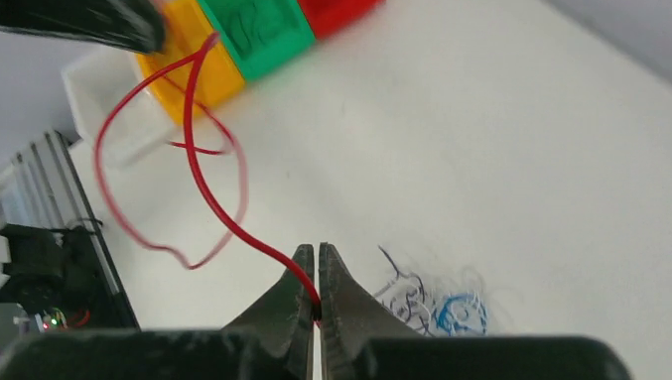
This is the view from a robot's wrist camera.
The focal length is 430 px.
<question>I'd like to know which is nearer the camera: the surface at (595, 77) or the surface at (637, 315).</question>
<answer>The surface at (637, 315)</answer>
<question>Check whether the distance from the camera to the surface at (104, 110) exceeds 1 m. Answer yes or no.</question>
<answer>No</answer>
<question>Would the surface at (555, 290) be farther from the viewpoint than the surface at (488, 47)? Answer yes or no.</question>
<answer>No</answer>
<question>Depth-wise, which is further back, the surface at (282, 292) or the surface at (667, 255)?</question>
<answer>The surface at (667, 255)</answer>
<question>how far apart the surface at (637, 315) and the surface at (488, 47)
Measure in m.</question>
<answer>0.371 m</answer>
